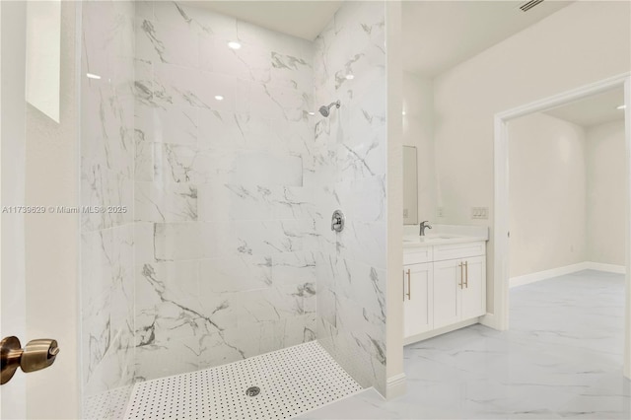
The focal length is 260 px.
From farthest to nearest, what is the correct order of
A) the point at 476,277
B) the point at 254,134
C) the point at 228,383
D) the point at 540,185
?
the point at 540,185 > the point at 476,277 > the point at 254,134 > the point at 228,383

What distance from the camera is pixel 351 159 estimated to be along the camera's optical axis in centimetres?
189

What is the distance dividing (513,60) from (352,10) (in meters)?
1.72

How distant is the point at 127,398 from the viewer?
1.58 metres

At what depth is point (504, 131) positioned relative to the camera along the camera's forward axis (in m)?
2.57

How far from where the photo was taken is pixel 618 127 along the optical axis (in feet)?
15.2

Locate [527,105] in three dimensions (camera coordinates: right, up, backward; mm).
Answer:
(1898, 929, -2350)

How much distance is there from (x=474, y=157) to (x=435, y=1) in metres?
1.50

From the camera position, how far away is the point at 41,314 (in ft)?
1.97

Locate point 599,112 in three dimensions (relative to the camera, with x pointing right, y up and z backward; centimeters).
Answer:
(463, 158, -428)

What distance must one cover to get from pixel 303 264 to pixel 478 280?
1.76 meters

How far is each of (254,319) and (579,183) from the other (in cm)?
628

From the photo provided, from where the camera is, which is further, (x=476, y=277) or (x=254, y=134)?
(x=476, y=277)

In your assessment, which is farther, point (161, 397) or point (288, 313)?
point (288, 313)

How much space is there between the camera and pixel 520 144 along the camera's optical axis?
13.2 ft

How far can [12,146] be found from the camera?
1.69 ft

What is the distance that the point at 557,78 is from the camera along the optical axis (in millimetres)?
2168

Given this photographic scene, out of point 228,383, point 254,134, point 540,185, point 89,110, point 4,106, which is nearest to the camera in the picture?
point 4,106

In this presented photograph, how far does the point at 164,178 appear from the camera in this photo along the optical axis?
5.99ft

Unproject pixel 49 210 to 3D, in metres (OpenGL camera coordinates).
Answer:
(-0.63, 0.00, -0.63)

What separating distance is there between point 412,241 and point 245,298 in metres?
1.52

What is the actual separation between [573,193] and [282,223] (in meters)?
5.68

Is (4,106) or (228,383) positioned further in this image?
(228,383)
